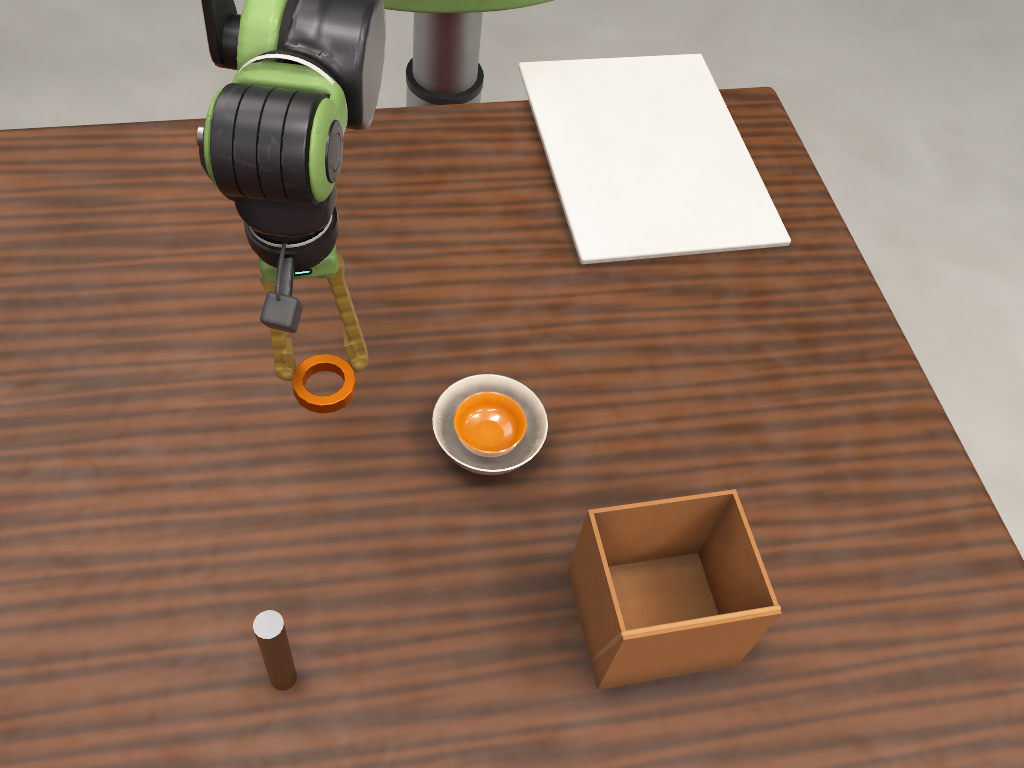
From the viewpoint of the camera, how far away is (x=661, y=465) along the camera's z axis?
1054 mm

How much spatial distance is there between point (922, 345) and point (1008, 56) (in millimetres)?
1373

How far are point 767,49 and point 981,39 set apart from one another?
77.0 centimetres

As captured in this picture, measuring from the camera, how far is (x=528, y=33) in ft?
9.995

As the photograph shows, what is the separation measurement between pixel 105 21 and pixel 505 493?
250.5 cm

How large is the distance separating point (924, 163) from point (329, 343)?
2.348m

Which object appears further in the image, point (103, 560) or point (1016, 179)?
point (1016, 179)

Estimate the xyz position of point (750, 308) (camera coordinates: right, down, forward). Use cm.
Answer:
(29.0, -9.2, 119.4)

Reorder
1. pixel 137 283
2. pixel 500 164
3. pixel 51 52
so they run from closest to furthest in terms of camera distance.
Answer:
pixel 137 283, pixel 500 164, pixel 51 52

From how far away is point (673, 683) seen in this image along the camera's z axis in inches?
36.16

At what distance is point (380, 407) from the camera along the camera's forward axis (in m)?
1.061

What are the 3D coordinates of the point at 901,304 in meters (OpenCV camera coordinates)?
(1.011, -0.206, 2.547)

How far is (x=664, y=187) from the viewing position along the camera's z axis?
128.4cm

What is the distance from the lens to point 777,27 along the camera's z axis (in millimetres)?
3194

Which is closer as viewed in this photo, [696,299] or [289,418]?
[289,418]

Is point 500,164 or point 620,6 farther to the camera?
point 620,6

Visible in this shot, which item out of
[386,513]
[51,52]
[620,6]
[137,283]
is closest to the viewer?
[386,513]

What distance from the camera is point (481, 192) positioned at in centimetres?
126.2

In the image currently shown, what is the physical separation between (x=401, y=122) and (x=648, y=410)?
1.765 ft

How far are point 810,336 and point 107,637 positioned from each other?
0.831m

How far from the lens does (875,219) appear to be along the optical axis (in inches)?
107.12

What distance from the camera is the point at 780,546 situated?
3.320 feet

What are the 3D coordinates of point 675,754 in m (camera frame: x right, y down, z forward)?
(0.147, 0.333, 0.881)
